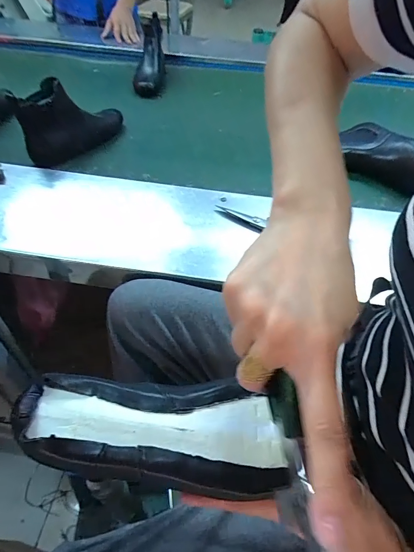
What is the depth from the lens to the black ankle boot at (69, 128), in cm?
75.5
